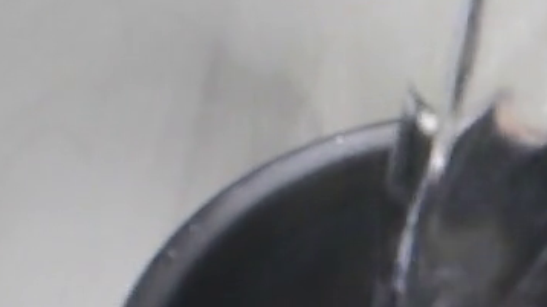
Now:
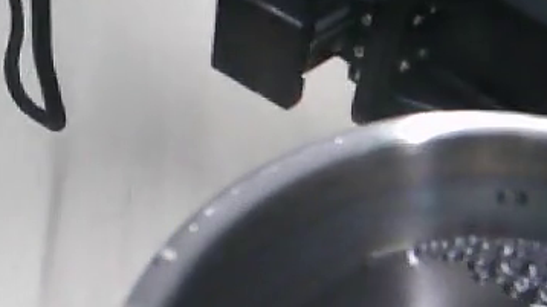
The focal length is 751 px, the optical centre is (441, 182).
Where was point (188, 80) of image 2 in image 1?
[422, 9]
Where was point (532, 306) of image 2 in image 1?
moved
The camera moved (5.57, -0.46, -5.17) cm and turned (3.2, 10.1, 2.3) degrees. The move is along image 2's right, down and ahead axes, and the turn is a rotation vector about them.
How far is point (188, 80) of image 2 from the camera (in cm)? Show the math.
Match in image 1: (422, 9)
Lens distortion: small
Corrected for the turn = (422, 9) rotated by (-3.2, -10.1, -2.3) degrees = (282, 53)
Parallax in x = 282 - 188 = 94 px
Pixels from centre = 282 - 441 = -159 px
Depth = (focal length * move right - pixels from centre * move ahead) / parallax = (751 * 5.57 - (-159) * (-5.17)) / 94 = (4183.07 - 822.03) / 94 = 3361.04 / 94 = 35.8 cm
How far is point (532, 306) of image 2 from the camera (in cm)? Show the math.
Match in image 1: it moved, so can't triangulate
Estimated depth: about 9.8 cm
